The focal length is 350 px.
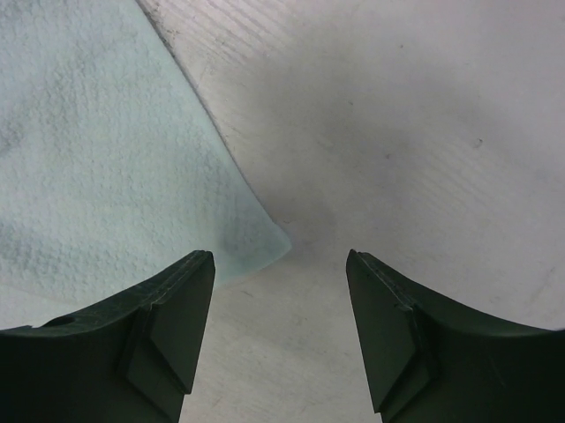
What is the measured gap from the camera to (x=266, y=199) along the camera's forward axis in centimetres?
15.8

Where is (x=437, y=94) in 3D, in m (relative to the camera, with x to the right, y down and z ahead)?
(0.063, -0.046, 0.138)

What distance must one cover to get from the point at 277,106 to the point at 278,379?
0.153 metres

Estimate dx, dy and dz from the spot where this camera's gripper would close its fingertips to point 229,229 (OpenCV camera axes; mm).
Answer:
(-21, -10, 15)

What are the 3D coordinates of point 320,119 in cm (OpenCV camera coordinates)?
(1.7, -3.8, 14.3)

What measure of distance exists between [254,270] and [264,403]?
0.094 m

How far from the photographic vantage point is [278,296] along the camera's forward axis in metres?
0.178

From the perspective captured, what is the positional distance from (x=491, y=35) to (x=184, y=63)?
11.7 cm

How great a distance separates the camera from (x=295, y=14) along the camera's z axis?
128 millimetres

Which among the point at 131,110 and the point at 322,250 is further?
the point at 322,250

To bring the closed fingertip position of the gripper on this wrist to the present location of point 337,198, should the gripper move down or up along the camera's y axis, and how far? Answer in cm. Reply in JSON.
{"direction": "up", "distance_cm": 2.4}

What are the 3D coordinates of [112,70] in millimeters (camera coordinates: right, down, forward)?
(-68, -56, 139)

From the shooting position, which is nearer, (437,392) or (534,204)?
(437,392)

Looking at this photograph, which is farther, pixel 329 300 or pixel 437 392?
pixel 329 300

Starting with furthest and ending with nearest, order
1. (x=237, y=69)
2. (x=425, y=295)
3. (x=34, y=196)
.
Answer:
(x=34, y=196), (x=237, y=69), (x=425, y=295)

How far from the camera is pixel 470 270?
169 millimetres

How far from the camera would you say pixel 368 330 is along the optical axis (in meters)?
0.118

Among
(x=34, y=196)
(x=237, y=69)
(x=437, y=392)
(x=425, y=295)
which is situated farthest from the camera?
(x=34, y=196)

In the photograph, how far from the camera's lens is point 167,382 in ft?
0.310

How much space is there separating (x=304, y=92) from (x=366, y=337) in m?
0.095

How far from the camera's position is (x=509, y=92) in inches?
5.38

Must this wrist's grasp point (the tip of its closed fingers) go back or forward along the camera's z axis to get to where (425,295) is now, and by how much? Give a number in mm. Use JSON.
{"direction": "back", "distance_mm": 59}

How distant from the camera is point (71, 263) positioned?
17.3 cm

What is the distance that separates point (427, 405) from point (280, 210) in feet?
0.334

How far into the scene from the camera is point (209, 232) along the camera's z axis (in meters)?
0.165

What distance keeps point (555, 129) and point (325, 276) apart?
0.383ft

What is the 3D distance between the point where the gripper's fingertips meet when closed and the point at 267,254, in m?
0.020
